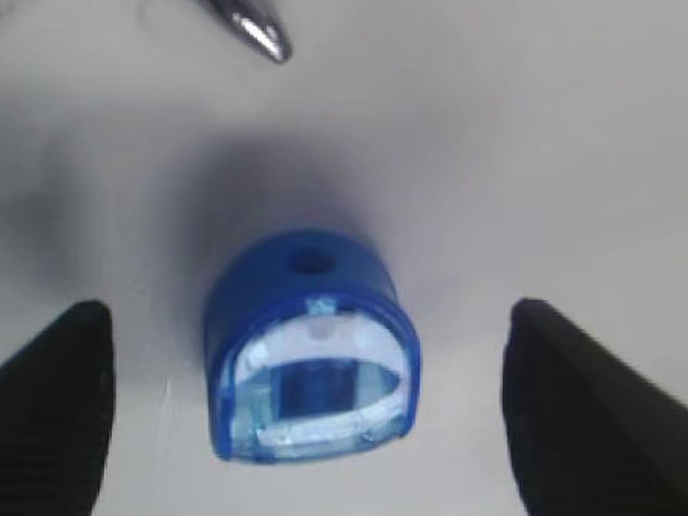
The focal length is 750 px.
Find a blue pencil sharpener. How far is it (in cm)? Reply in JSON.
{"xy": [311, 342], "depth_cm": 11.7}
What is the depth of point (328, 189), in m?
0.13
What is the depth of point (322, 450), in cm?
12.9
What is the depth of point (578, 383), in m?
0.09
